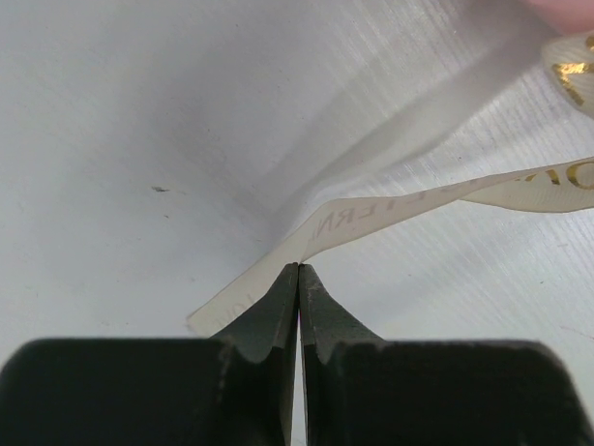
Prompt: Which is further off, the surface at [138, 217] or the surface at [469, 34]?
Response: the surface at [138, 217]

Prompt: Of the two, the cream gold-lettered ribbon near [397, 207] and the surface at [174, 10], which one is farther back?
Response: the cream gold-lettered ribbon near [397, 207]

Prompt: Does the surface at [260, 96] appear closer to the camera than the surface at [428, 278] in this picture?
Response: yes

